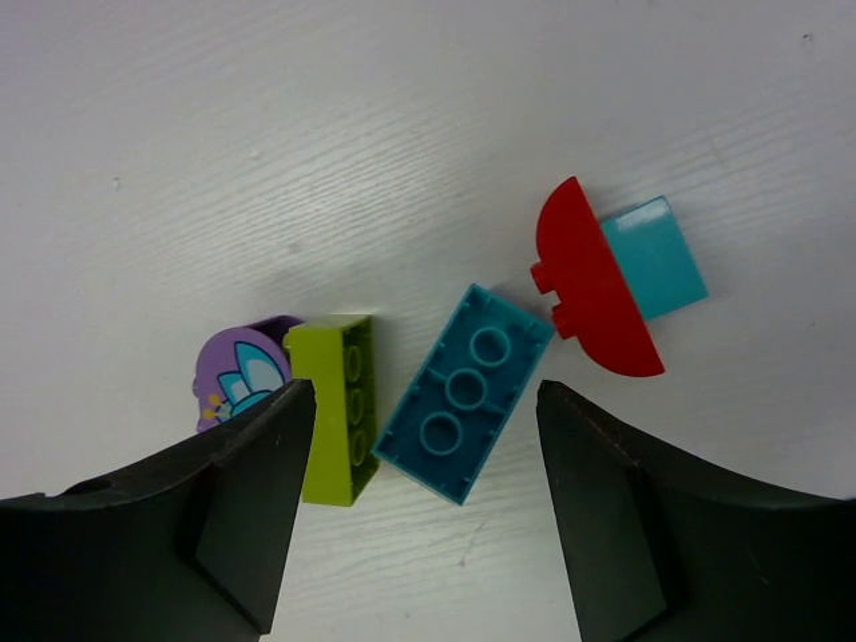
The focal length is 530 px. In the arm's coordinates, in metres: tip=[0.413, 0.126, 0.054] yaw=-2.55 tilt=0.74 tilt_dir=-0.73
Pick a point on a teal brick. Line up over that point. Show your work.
Teal brick: pixel (464, 391)
Where the gripper would land: (433, 381)
Error right in the picture ≈ 0.009 m
Error up in the picture ≈ -0.003 m
Picture right, in the arm's axes = (cos(yaw), sin(yaw)) = (cos(-2.55), sin(-2.55)) = (-0.830, -0.558)
Picture up, in the arm's axes = (-sin(yaw), cos(yaw)) = (0.558, -0.830)
Move = error right × picture right + error up × picture up = 0.009 × (-0.830, -0.558) + (-0.003) × (0.558, -0.830) = (-0.009, -0.003) m
Goal = tip + move = (0.413, 0.126) + (-0.009, -0.003) = (0.404, 0.123) m
Distance to move = √((-0.009)² + (-0.003)²) = 0.009 m
Lined up to begin with (within 0.02 m)? 0.009 < 0.02, so yes
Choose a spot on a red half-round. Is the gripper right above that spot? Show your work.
Red half-round: pixel (589, 281)
Where the gripper would land: (433, 381)
Error right in the picture ≈ 0.044 m
Error up in the picture ≈ 0.030 m
Picture right, in the arm's axes = (cos(yaw), sin(yaw)) = (cos(-2.55), sin(-2.55)) = (-0.830, -0.558)
Picture up, in the arm's axes = (-sin(yaw), cos(yaw)) = (0.558, -0.830)
Move = error right × picture right + error up × picture up = 0.044 × (-0.830, -0.558) + 0.030 × (0.558, -0.830) = (-0.020, -0.049) m
Goal = tip + move = (0.413, 0.126) + (-0.020, -0.049) = (0.393, 0.077) m
Distance to move = √((-0.020)² + (-0.049)²) = 0.053 m
Lined up (within 0.02 m)? 0.053 ≥ 0.02, so no
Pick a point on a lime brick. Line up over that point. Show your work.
Lime brick: pixel (336, 403)
Where the gripper would land: (433, 381)
Error right in the picture ≈ -0.035 m
Error up in the picture ≈ -0.011 m
Picture right, in the arm's axes = (cos(yaw), sin(yaw)) = (cos(-2.55), sin(-2.55)) = (-0.830, -0.558)
Picture up, in the arm's axes = (-sin(yaw), cos(yaw)) = (0.558, -0.830)
Move = error right × picture right + error up × picture up = -0.035 × (-0.830, -0.558) + (-0.011) × (0.558, -0.830) = (0.023, 0.029) m
Goal = tip + move = (0.413, 0.126) + (0.023, 0.029) = (0.436, 0.155) m
Distance to move = √(0.023² + 0.029²) = 0.037 m
Lined up to begin with (within 0.02 m)? 0.037 ≥ 0.02, so no
